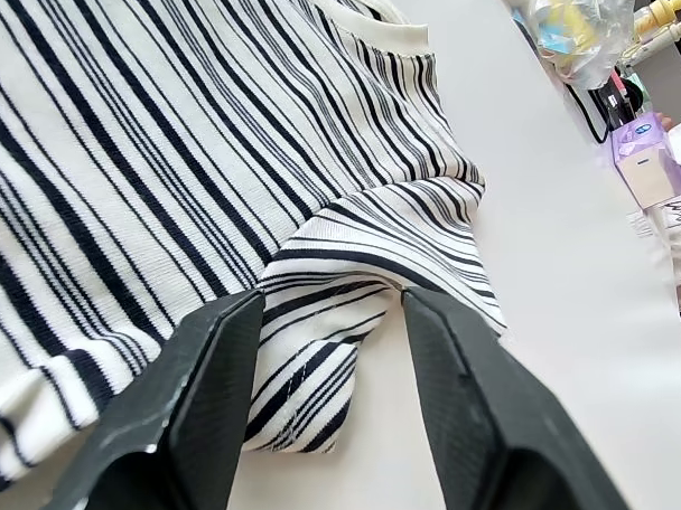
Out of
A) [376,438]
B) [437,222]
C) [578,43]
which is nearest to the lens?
[376,438]

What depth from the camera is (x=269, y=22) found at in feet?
0.524

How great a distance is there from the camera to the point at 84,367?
0.072 m

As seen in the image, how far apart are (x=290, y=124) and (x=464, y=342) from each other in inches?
4.54

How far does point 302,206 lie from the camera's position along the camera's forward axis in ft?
0.422

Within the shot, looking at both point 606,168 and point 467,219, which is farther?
point 606,168

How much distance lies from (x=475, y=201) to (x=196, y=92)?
157 millimetres

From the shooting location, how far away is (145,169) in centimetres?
10.3

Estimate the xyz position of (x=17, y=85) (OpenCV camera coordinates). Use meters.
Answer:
(-0.085, -0.045, 0.090)

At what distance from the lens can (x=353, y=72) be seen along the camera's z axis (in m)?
0.182

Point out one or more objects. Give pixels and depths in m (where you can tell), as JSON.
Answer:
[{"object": "purple box", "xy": [650, 166], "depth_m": 0.540}, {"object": "clear plastic bag", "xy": [562, 28]}]

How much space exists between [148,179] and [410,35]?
186 mm

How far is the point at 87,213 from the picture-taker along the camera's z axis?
88 millimetres

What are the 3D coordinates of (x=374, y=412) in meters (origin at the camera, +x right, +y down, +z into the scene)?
(0.012, 0.057, 0.120)

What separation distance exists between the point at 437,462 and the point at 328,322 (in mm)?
55

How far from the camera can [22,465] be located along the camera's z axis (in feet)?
0.199

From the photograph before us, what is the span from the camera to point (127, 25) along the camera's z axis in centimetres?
11.6
